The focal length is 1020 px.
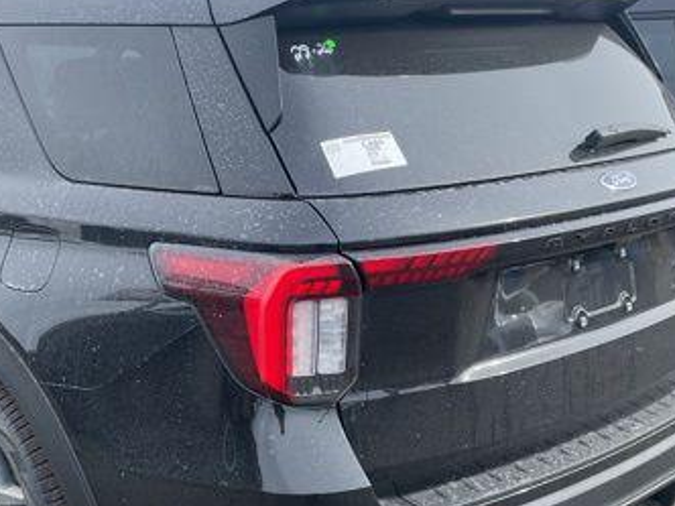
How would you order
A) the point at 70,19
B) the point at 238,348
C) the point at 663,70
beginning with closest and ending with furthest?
the point at 238,348 < the point at 70,19 < the point at 663,70

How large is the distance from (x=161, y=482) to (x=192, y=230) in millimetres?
523

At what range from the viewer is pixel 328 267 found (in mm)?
1913

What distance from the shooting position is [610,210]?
94.7 inches

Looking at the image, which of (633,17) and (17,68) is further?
(633,17)

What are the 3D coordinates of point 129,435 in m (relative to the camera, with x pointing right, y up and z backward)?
(-0.43, -0.38, -2.09)

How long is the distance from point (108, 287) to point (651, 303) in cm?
136

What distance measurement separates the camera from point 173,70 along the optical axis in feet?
7.19

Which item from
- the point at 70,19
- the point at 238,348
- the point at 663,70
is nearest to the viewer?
the point at 238,348

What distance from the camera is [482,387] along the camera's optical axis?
2.17 m

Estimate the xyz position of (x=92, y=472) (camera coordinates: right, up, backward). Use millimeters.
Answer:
(-536, -481, -2174)

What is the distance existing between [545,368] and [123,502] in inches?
38.1

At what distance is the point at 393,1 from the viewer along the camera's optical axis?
88.4 inches

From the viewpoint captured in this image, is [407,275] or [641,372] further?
[641,372]

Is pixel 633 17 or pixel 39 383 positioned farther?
pixel 633 17

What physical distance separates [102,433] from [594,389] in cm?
114

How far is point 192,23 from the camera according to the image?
7.14ft

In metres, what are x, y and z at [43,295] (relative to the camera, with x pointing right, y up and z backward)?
(-0.66, -0.09, -2.26)

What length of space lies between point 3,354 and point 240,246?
0.77m

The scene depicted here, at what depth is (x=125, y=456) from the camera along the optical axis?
6.89ft

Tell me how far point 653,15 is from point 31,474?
320cm

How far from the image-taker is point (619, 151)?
2610 millimetres

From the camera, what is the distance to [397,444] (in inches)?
80.7
